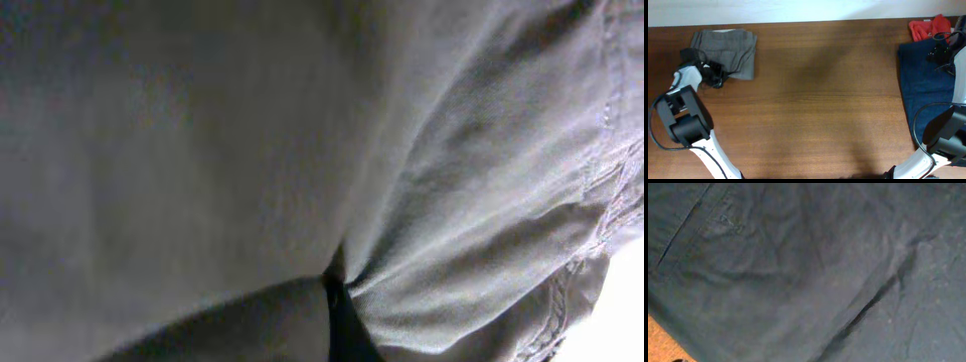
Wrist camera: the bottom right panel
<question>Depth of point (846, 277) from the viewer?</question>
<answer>~257 millimeters</answer>
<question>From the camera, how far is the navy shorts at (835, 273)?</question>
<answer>~256 millimeters</answer>
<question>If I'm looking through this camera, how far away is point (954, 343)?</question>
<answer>~275 millimeters</answer>
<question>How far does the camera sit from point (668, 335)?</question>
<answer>~269 millimeters</answer>
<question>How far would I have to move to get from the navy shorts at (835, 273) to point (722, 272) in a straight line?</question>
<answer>~100 millimeters</answer>
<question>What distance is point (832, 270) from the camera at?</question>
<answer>~255 millimeters</answer>
